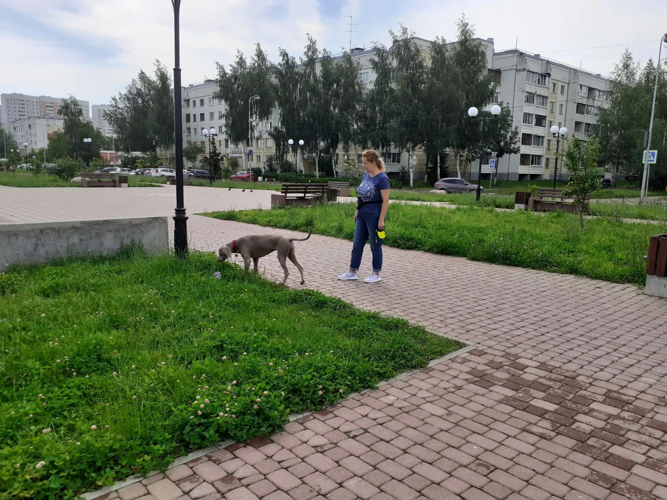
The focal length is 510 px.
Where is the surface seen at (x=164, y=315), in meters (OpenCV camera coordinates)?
(-1.71, 0.67, 5.18)

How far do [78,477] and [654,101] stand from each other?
1511 inches

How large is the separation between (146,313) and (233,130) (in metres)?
54.2

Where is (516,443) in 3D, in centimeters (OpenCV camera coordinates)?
(114, 121, 320)

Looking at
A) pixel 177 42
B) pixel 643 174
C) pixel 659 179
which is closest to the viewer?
pixel 177 42

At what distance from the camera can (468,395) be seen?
388 centimetres

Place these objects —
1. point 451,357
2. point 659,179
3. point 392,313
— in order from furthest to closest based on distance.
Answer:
point 659,179, point 392,313, point 451,357

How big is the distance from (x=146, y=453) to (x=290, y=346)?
1.66 m

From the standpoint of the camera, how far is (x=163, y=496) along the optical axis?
2.61 m

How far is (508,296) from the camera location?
695 cm

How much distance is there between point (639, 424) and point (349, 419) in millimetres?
1961

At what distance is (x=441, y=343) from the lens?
4859 millimetres

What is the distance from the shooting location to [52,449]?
8.99 feet

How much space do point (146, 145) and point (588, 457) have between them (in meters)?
71.7

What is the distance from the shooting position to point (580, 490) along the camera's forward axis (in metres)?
2.73

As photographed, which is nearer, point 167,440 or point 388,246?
point 167,440

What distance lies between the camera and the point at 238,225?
514 inches

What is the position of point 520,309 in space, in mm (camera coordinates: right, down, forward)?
(2310, 730, 6305)

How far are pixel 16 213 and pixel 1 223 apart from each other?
9052 millimetres

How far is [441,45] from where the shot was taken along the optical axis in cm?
4169

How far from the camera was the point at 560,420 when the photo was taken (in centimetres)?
350

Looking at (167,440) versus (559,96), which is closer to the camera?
(167,440)

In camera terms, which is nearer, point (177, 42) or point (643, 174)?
point (177, 42)
